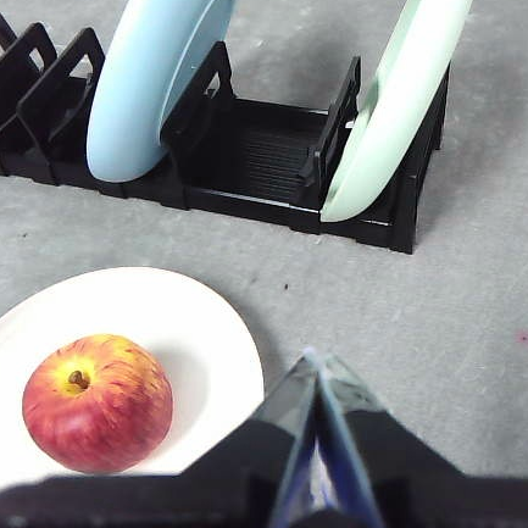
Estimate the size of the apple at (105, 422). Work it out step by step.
Actual span: about 7.1 cm
Edge pixels: (68, 346), (128, 467)
Span in pixels = sqrt((128 - 68)^2 + (467 - 346)^2) = 135 px
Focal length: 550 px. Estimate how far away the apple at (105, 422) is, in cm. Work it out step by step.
Depth = focal length * actual span / span in pixels = 550 * 7.1 / 135 = 28.9 cm
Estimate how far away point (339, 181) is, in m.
0.309
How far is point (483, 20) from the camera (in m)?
0.533
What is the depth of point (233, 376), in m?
0.335
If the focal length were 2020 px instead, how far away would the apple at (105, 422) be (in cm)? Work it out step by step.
Depth = focal length * actual span / span in pixels = 2020 * 7.1 / 135 = 106.2 cm
